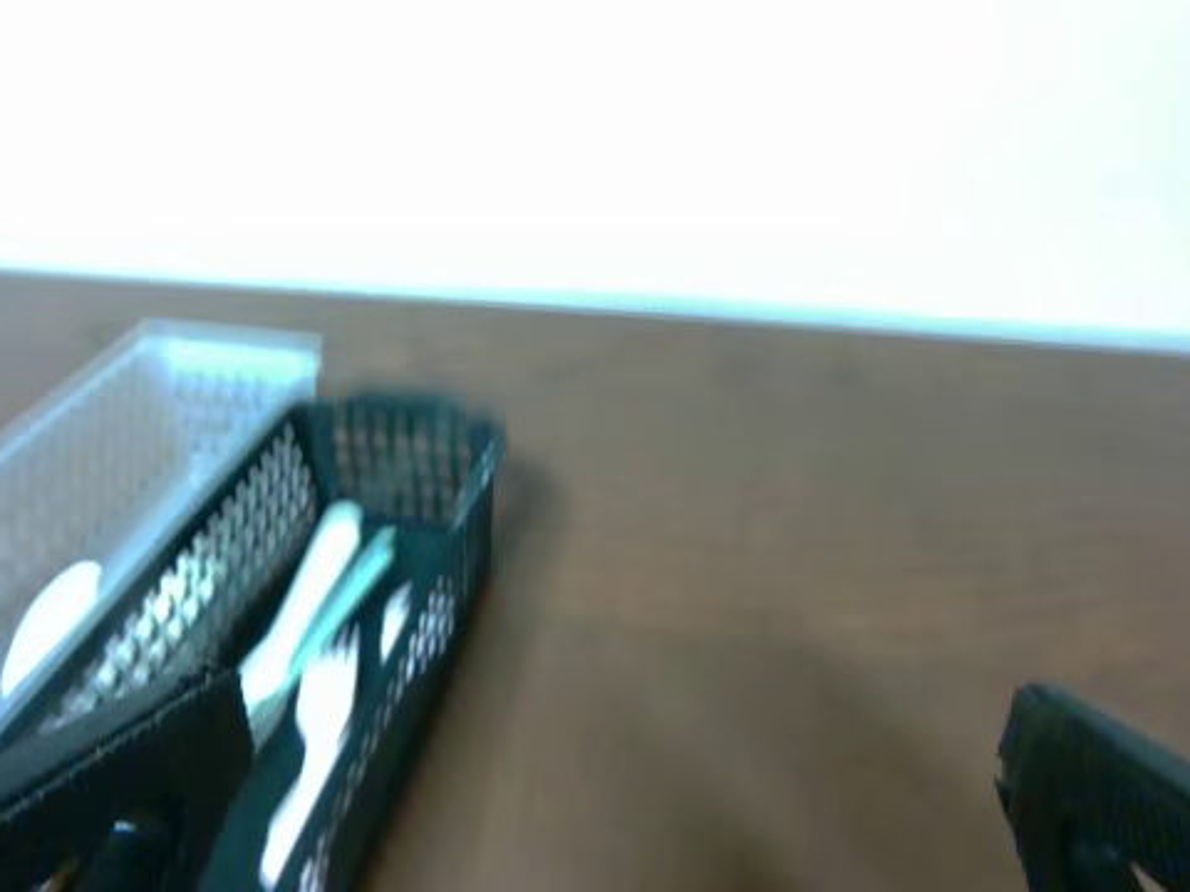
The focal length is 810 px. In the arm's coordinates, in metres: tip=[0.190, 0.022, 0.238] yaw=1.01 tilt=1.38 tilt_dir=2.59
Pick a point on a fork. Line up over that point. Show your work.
Fork: pixel (323, 702)
Going straight down, the gripper lands: below the image
Offset right in the image ≈ -0.147 m
Offset up in the image ≈ 0.176 m
Image right, in the arm's axes = (cos(yaw), sin(yaw)) = (cos(1.01), sin(1.01)) = (0.532, 0.847)
Image up, in the arm's axes = (-sin(yaw), cos(yaw)) = (-0.847, 0.532)
Move = offset right · image right + offset up · image up = -0.147 · (0.532, 0.847) + 0.176 · (-0.847, 0.532) = (-0.227, -0.031) m
New position = tip + move = (0.190, 0.022) + (-0.227, -0.031) = (-0.037, -0.009) m
Length of the move = √((-0.227)² + (-0.031)²) = 0.229 m
Lined up before the move (within 0.02 m)? 0.229 ≥ 0.02, so no
